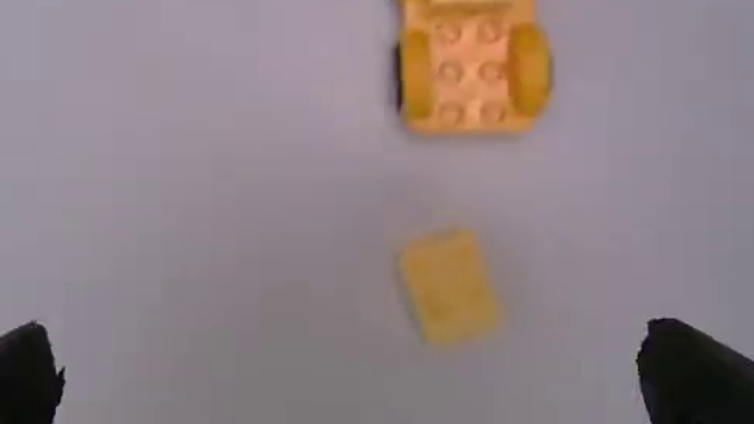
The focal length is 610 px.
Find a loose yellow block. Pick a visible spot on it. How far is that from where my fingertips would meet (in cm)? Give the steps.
Where the fingertips would meet: at (350, 355), depth: about 9.5 cm
Loose yellow block: at (451, 288), depth: about 24.2 cm
Forward = object depth - fingertip depth = 24.2 - 9.5 = 14.7 cm
Right of the fingertips: about 4.1 cm
Down from the fingertips: about 2.7 cm
Total distance = sqrt(forward^2 + right^2 + down^2) = sqrt(14.7^2 + 4.1^2 + 2.7^2) = 15.5 cm
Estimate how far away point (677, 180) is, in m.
0.25
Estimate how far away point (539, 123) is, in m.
0.26
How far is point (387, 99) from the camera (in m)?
0.26
